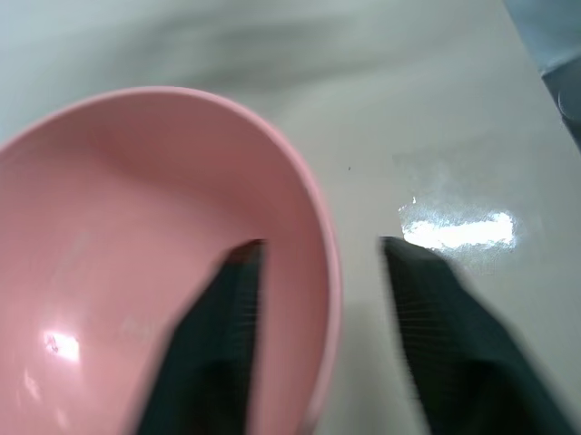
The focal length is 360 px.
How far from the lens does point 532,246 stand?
0.134 m

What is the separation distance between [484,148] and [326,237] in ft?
0.344

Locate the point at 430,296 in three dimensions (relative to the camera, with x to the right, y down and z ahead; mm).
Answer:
(27, 15, 70)

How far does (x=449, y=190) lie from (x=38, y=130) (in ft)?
0.552

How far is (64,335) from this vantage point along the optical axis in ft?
0.497

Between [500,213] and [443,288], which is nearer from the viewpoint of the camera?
[443,288]

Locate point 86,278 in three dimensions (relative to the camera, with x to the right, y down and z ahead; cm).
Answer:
(-9.0, 2.7, 15.7)

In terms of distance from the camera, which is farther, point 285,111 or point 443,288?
point 285,111

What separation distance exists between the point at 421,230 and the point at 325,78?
9.6 cm

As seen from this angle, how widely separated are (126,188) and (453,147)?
0.472 ft

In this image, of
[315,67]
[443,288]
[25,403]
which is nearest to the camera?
[443,288]

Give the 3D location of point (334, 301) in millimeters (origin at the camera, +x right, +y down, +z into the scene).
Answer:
(11, 20, 86)

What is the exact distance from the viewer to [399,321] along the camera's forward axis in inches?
3.36

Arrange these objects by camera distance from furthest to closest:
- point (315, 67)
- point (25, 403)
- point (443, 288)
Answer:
point (315, 67), point (25, 403), point (443, 288)

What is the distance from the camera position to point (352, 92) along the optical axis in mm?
181

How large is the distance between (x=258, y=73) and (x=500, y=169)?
131mm

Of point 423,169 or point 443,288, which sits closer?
point 443,288

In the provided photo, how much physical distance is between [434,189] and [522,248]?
0.041 m

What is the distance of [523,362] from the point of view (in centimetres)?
6.2

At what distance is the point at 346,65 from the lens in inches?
7.44

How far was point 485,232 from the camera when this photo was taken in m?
0.141

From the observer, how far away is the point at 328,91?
0.185 meters

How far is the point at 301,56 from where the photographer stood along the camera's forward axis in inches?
7.78
